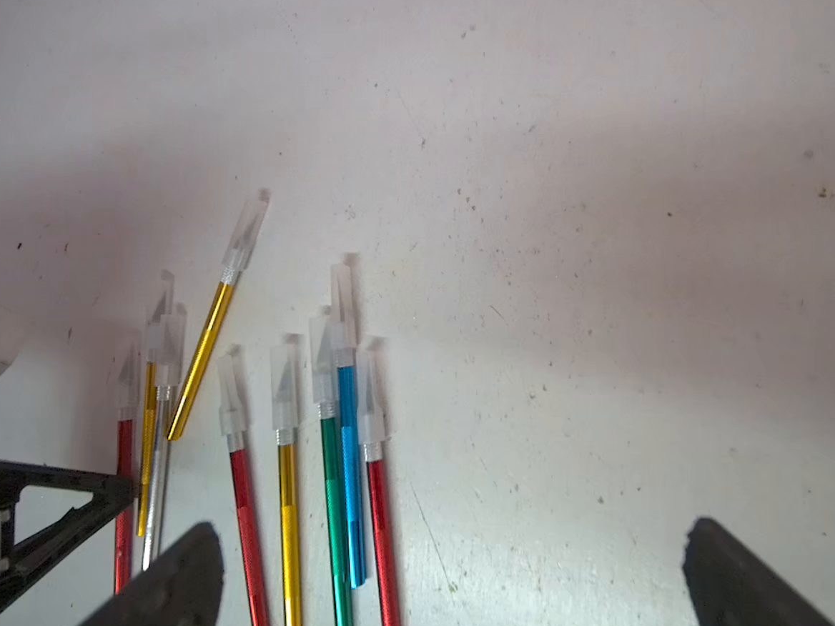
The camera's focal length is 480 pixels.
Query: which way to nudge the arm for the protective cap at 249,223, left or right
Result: left
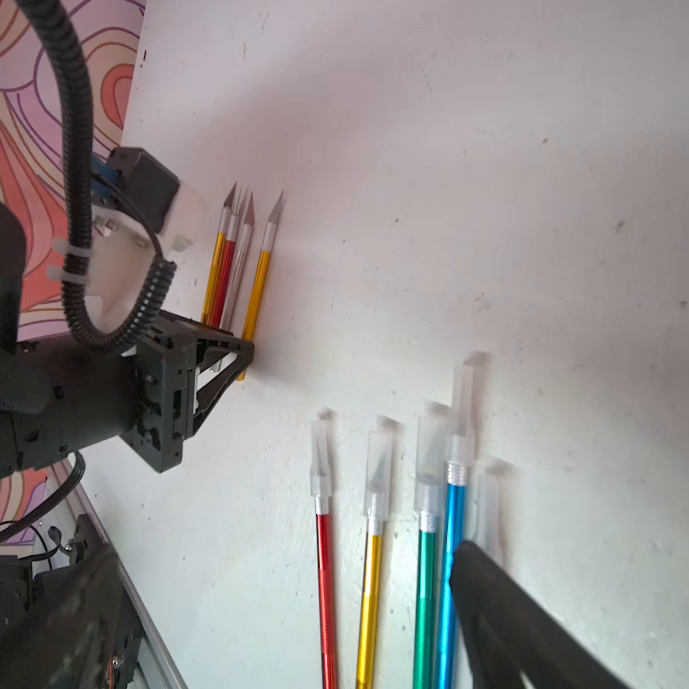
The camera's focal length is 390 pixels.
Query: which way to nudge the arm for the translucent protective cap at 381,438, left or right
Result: right
